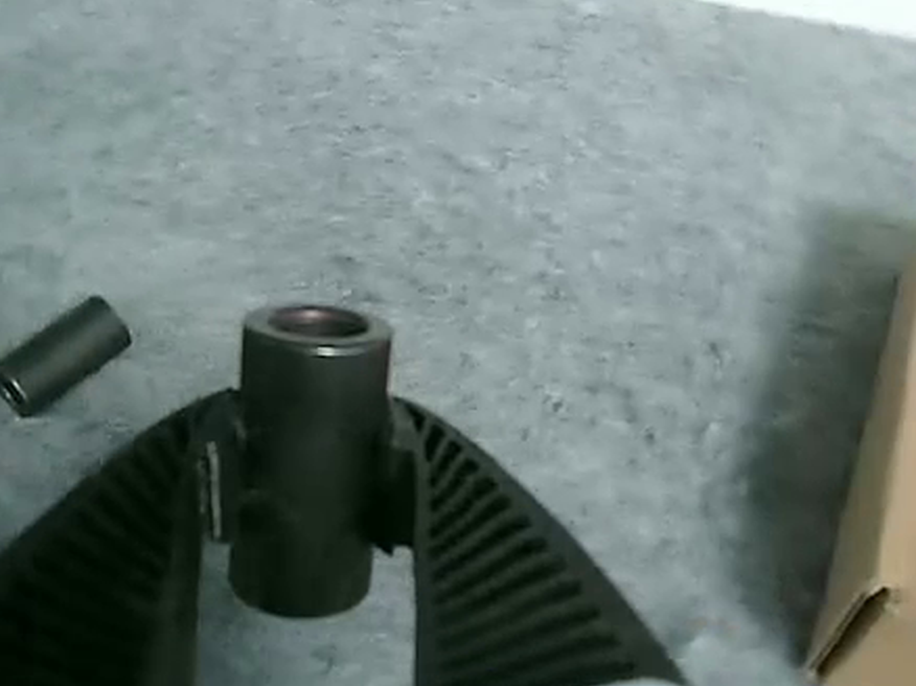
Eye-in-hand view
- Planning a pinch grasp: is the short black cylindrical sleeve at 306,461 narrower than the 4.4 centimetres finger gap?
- Yes
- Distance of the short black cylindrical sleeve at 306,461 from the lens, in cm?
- 11.4 centimetres
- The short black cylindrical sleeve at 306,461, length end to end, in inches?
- 1.6 inches
